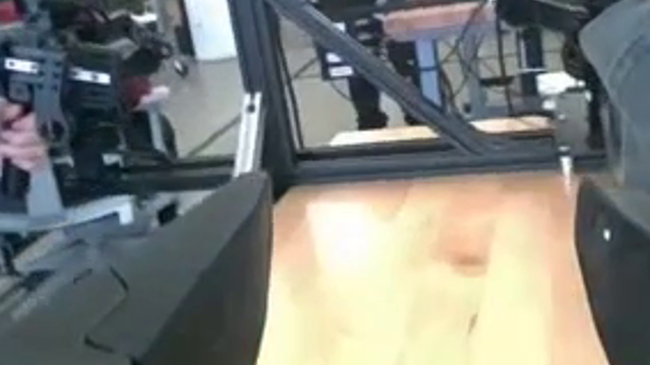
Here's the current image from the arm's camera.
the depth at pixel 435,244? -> The image puts pixel 435,244 at a depth of 637 mm.
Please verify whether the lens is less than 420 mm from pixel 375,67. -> No
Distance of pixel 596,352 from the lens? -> Pixel 596,352 sits 458 mm from the camera.
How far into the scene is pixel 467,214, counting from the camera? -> In this image, the depth of pixel 467,214 is roughly 680 mm.
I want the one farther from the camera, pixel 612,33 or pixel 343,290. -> Between pixel 612,33 and pixel 343,290, the one lying at greater depth is pixel 343,290.
